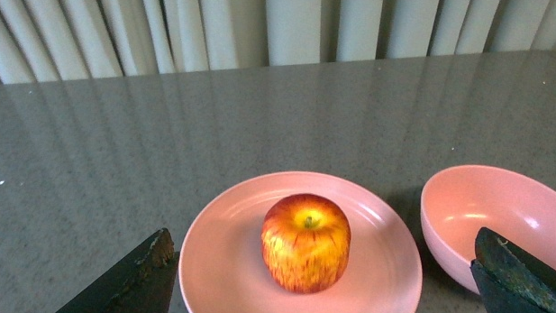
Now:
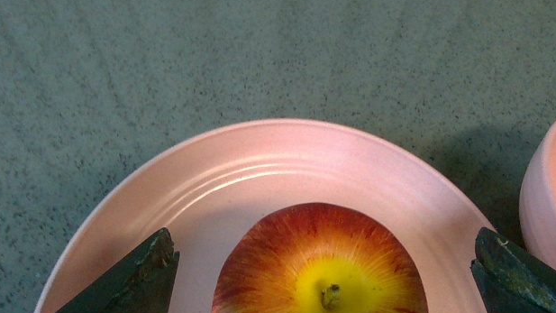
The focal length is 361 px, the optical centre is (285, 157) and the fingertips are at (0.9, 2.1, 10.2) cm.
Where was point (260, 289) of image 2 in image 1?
[280, 215]
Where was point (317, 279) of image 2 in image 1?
[303, 215]
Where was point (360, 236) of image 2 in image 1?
[322, 203]
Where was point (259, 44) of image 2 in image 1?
[294, 138]
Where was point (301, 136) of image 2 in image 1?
[311, 180]
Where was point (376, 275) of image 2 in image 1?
[326, 215]
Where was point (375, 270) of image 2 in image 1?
[326, 214]
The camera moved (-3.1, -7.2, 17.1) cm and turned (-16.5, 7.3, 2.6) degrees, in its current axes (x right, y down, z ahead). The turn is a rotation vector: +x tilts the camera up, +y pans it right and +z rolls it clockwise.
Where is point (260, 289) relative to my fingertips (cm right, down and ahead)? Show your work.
Same point in image 1: (280, 215)
Lens distortion: small
Corrected for the turn = (280, 215) rotated by (16.5, -7.3, -2.6) degrees = (234, 111)
Parallax in y = 111 - 289 = -178 px
Pixels from centre = 111 - 157 = -46 px
Depth = (focal length * move down - pixels from centre * move ahead) / parallax = (361 * (-7.2) - (-46) * 17.1) / (-178) = (-2599.2 - (-786.6)) / (-178) = -1812.6 / (-178) = 10.2 cm
Right of the camera = (x - centre x) * depth / focal length = (260 - 285) * 10.2 / 361 = -0.7 cm
Down from the camera = (y - centre y) * depth / focal length = (289 - 157) * 10.2 / 361 = 3.7 cm
Offset = (right, down, depth) - fingertips = (-0.7, 3.7, 10.2) - (0.9, 2.1, 10.2) = (-1.6, 1.6, 0.0) cm
Would the fingertips close on that exact spot? maybe
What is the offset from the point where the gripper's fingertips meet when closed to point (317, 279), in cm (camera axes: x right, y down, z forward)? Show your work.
Same point in image 1: (303, 215)
Lens distortion: small
Corrected for the turn = (303, 215) rotated by (16.5, -7.3, -2.6) degrees = (257, 110)
Parallax in y = 110 - 279 = -169 px
Pixels from centre = 110 - 157 = -47 px
Depth = (focal length * move down - pixels from centre * move ahead) / parallax = (361 * (-7.2) - (-47) * 17.1) / (-169) = (-2599.2 - (-803.7)) / (-169) = -1795.5 / (-169) = 10.6 cm
Right of the camera = (x - centre x) * depth / focal length = (317 - 285) * 10.6 / 361 = 0.9 cm
Down from the camera = (y - centre y) * depth / focal length = (279 - 157) * 10.6 / 361 = 3.6 cm
Offset = (right, down, depth) - fingertips = (0.9, 3.6, 10.6) - (0.9, 2.1, 10.2) = (0.0, 1.5, 0.4) cm
Would the fingertips close on that exact spot? maybe
